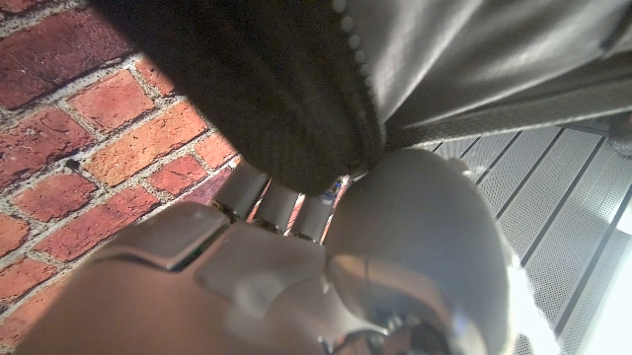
> How far away from the viewer does pixel (566, 279) sit?
1.0 m
> In terms of distance to the camera, which is greater: pixel (549, 139) or pixel (551, 224)?
Pixel (549, 139)
> what is distance of pixel (86, 147) to the camera
0.3 m
